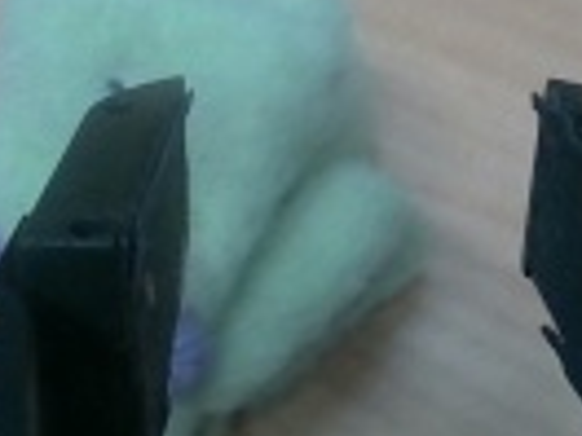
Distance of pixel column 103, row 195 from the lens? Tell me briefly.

It's 3.1 inches away.

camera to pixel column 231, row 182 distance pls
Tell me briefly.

The camera is 6.1 inches from pixel column 231, row 182.

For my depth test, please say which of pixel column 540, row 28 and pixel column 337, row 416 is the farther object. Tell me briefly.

It's pixel column 540, row 28.

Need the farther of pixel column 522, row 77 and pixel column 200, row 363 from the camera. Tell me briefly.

Pixel column 522, row 77 is more distant.

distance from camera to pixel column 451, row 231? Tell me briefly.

Approximately 8.0 inches.

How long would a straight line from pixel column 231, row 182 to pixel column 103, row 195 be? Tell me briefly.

My estimate is 2.9 inches.

